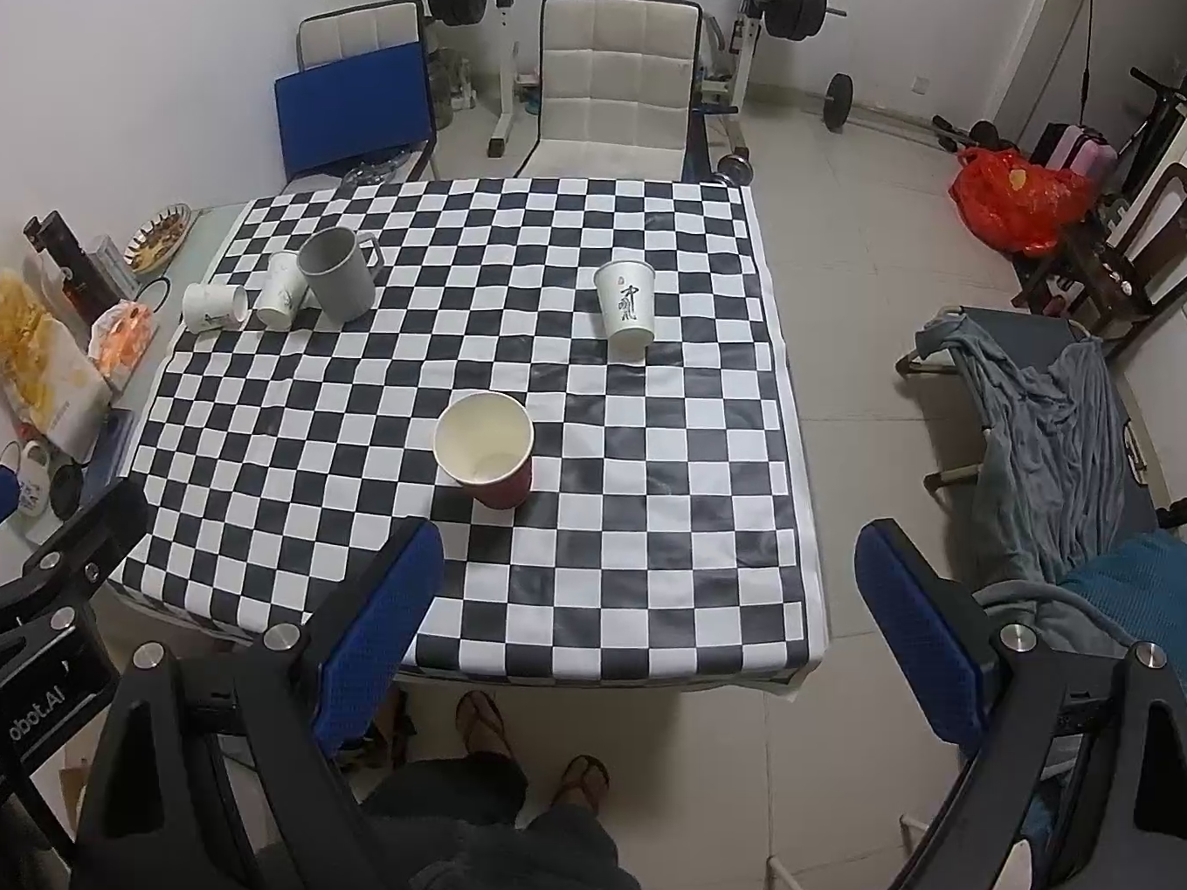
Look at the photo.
Q1. Put a dot at the midpoint of the white paper cup at [624, 283] and the grey mug: is the white paper cup at [624, 283] to the dot's left or right?
A) left
B) right
A1. B

Q2. Looking from the camera, where would a wedge on the white paper cup at [624, 283] stop it from drifting sideways into the grey mug, left or right?
A) left
B) right
A2. A

Q3. If pixels are streamed from the bottom row upward, does the red cup at [484, 437] arrive before the grey mug?
A) yes
B) no
A3. A

